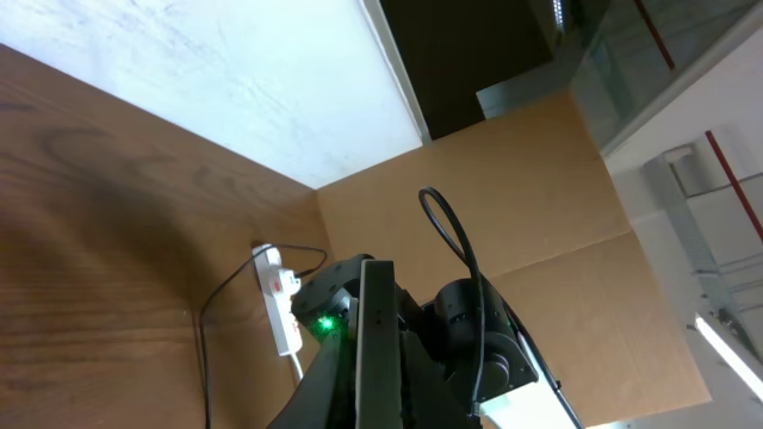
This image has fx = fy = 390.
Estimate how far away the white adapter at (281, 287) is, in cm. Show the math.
Actual size ≈ 20.3 cm
Endpoints: (270, 247), (298, 350)
Apparent size = √((298 - 270)² + (350 - 247)²) = 107 px
Distance from the camera = focal length × actual size / apparent size = 390 × 20.3 / 107 = 74.0 cm
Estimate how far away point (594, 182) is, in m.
0.977
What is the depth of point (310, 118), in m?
0.768
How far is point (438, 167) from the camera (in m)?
1.090
